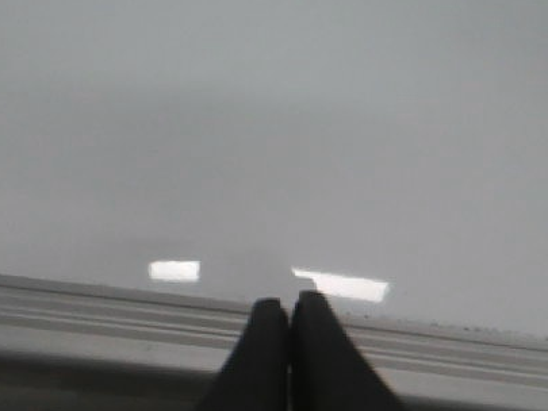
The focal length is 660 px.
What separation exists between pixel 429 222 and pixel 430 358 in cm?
3.7

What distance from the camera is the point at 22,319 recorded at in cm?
16.7

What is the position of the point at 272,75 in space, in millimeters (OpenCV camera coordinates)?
(0, -36, 183)

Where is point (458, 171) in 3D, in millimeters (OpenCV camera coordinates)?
(52, -10, 186)

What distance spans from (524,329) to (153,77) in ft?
0.395

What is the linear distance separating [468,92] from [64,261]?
119 mm

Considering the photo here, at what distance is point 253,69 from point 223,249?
50mm

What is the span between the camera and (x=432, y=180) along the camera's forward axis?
18.6 centimetres

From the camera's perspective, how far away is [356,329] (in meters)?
0.172

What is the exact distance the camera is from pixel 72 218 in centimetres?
17.8

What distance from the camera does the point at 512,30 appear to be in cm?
18.5

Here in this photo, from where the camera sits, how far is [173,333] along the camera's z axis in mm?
169

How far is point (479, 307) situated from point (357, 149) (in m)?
0.054

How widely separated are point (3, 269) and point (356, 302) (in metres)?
0.091

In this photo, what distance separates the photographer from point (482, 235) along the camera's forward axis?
0.186 metres

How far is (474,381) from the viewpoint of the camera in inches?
6.69

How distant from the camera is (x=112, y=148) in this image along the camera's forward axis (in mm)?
180

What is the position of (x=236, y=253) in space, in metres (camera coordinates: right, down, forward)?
(-0.010, 0.013, 0.179)
